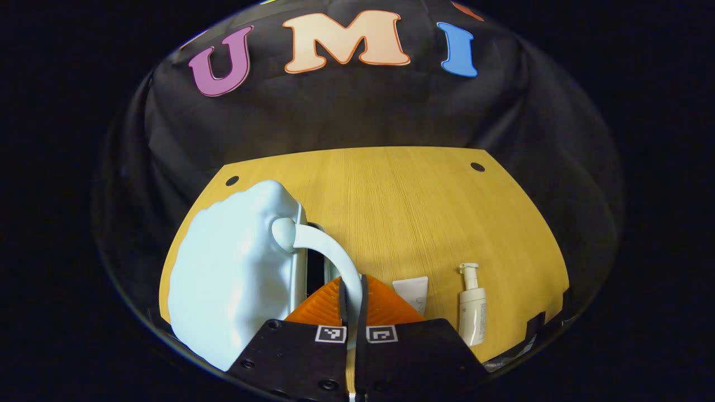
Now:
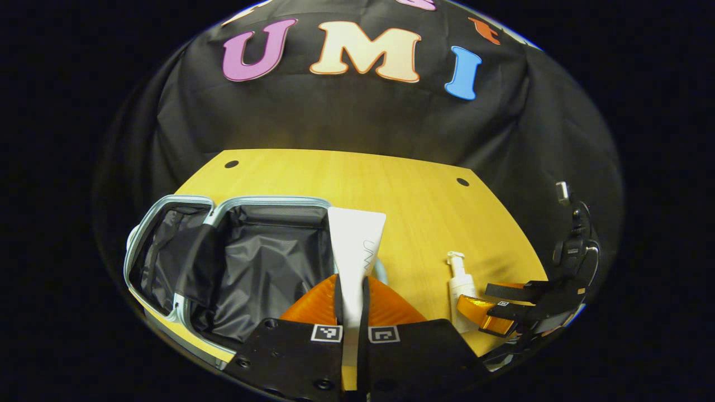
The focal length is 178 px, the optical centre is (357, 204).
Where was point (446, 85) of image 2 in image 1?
[442, 63]
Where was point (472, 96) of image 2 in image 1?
[474, 72]
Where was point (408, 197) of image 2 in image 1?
[417, 193]
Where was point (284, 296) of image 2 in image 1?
hidden
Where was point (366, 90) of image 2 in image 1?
[353, 81]
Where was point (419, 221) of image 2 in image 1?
[431, 222]
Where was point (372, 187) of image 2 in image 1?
[377, 186]
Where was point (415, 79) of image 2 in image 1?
[406, 61]
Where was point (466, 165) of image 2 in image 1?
[480, 146]
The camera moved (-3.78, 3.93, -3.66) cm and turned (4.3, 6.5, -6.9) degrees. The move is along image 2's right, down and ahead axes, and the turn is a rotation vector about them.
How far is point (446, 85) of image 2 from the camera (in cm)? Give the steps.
In image 1: (442, 63)
Lens distortion: too large to triangulate
Estimated depth ≈ 42.9 cm
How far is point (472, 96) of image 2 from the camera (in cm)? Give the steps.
In image 1: (474, 72)
Lens distortion: too large to triangulate
Estimated depth ≈ 44.1 cm
